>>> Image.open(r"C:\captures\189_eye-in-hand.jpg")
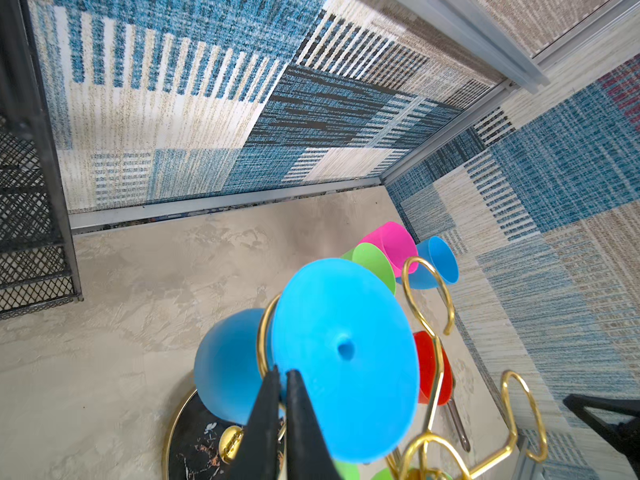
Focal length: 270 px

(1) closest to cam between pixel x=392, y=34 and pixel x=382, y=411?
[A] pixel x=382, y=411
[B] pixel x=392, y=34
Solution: A
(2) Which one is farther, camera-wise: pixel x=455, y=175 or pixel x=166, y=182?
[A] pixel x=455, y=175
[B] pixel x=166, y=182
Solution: A
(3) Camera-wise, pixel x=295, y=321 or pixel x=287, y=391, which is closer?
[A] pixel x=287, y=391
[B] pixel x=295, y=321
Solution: A
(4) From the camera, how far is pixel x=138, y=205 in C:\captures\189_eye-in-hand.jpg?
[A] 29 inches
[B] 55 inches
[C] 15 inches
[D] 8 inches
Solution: C
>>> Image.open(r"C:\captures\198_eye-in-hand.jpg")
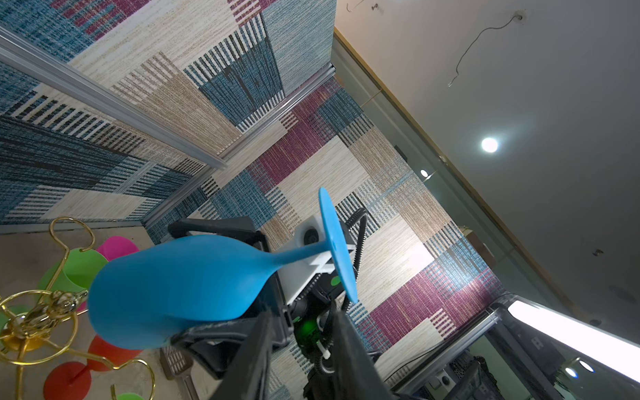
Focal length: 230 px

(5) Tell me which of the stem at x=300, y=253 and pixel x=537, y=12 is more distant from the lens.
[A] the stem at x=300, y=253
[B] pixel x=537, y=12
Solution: B
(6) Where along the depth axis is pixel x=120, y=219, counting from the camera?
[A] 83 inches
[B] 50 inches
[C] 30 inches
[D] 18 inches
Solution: C
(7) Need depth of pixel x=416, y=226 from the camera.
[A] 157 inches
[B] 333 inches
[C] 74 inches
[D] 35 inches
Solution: D
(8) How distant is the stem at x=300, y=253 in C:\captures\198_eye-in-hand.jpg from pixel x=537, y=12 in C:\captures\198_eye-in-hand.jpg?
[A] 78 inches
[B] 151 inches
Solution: A
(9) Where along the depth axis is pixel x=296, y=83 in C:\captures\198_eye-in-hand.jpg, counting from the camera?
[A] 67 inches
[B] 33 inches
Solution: B
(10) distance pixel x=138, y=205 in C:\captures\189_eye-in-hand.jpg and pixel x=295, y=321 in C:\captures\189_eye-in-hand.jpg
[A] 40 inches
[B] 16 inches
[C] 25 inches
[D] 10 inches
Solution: B
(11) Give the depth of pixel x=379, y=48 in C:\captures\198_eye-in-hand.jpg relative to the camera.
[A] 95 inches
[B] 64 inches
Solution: A
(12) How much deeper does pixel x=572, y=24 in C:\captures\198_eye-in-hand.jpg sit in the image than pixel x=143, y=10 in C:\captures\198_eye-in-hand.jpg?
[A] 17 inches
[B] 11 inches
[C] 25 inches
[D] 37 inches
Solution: D
